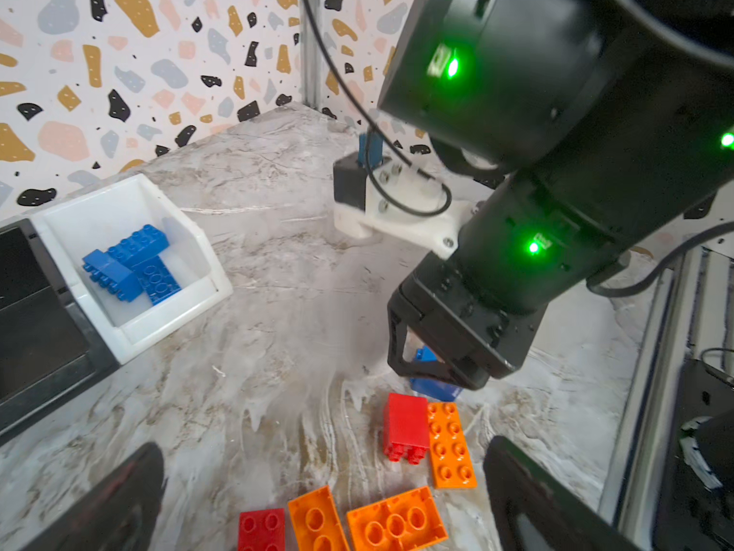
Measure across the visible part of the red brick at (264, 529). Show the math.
Actual span ≈ 3.2 cm
Edges: (238, 529), (285, 529)
Apparent span = 285 - 238 = 47 px
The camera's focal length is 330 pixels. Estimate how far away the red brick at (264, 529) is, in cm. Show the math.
Depth = focal length * actual span / apparent span = 330 * 3.2 / 47 = 22.5 cm
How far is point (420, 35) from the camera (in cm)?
9.2
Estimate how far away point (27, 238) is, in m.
0.32
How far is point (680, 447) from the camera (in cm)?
27.7
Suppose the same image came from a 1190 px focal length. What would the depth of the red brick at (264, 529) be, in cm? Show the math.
Depth = focal length * actual span / apparent span = 1190 * 3.2 / 47 = 81.0 cm
